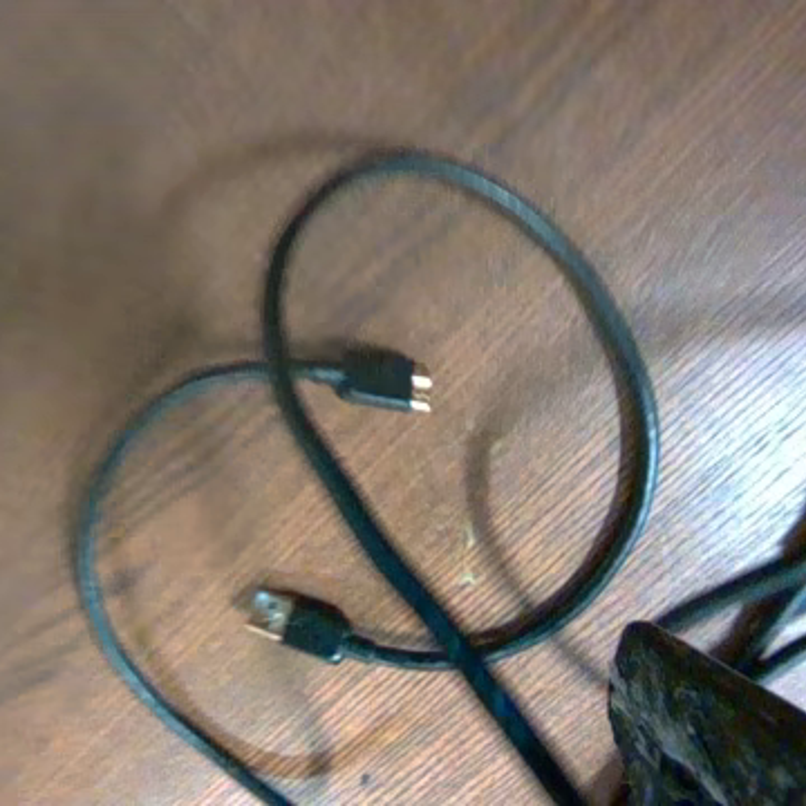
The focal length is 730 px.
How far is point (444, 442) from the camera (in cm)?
21.9
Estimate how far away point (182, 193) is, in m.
0.220
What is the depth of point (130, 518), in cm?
24.2
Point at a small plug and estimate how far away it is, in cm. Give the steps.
Location: (301, 623)
Edge pixels: (251, 604), (345, 639)
Span in the image = sqrt((345 - 251)^2 + (639 - 604)^2) = 100 px
True span: about 3.3 cm
Distance = focal length * true span / span in the image = 730 * 3.3 / 100 = 24.1 cm
